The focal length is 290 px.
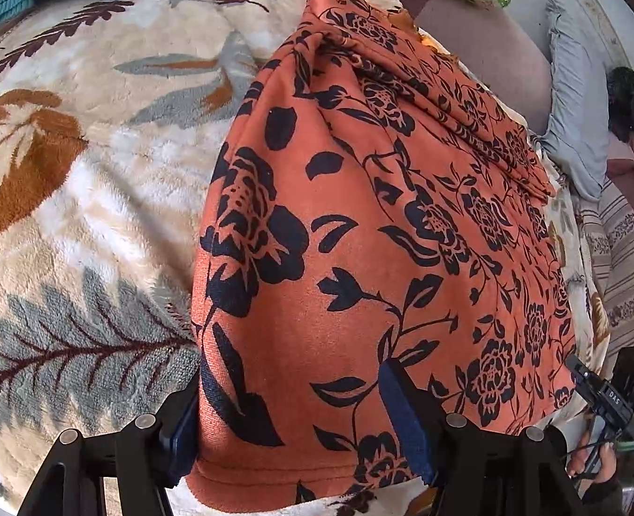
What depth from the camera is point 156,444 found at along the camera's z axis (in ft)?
0.190

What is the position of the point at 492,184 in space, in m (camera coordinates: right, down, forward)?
(0.176, -0.077, 0.250)

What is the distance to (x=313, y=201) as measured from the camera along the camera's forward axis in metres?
0.114

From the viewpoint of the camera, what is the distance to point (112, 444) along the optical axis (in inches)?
2.14

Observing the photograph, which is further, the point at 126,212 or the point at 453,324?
the point at 453,324

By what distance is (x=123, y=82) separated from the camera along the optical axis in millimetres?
113

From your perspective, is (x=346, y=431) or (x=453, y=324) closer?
(x=346, y=431)

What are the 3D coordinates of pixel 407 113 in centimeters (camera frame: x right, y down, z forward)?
(7.0, -11.1, 19.9)

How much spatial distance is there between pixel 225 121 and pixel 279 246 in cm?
7.5

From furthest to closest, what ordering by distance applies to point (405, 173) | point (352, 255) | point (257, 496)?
point (405, 173), point (352, 255), point (257, 496)

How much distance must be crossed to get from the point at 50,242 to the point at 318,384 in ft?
0.391

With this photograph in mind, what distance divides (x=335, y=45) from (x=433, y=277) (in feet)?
0.580

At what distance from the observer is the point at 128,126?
10.6 centimetres

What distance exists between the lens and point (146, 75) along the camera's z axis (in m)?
0.121

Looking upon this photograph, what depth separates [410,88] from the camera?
0.211 m

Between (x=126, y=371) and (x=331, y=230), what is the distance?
0.309ft

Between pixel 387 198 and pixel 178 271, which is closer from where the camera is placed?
pixel 178 271

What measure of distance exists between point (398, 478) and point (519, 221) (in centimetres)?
28.4

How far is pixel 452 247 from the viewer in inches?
6.33

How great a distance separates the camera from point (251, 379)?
82 mm

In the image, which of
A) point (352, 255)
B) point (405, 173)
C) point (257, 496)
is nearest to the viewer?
point (257, 496)

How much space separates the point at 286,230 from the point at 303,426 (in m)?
0.071

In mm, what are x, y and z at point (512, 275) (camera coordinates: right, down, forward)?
(159, 10, 199)
